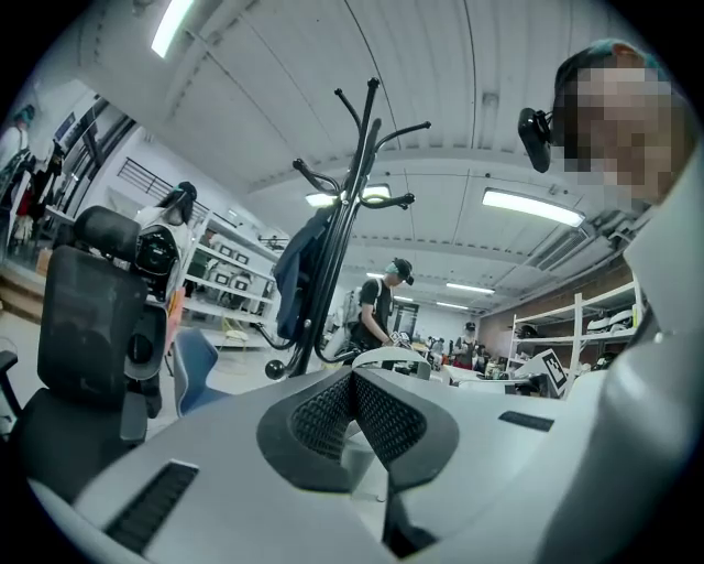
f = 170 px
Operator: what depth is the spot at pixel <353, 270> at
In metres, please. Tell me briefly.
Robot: The depth of the spot at pixel <353, 270> is 4.77 m.
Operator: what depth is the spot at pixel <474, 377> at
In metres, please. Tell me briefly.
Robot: The depth of the spot at pixel <474, 377> is 1.57 m.
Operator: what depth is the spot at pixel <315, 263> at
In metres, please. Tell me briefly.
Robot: The depth of the spot at pixel <315, 263> is 0.29 m.
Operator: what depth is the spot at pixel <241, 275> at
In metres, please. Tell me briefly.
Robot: The depth of the spot at pixel <241, 275> is 2.40 m.
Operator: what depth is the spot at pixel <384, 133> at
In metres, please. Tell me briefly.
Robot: The depth of the spot at pixel <384, 133> is 1.29 m.
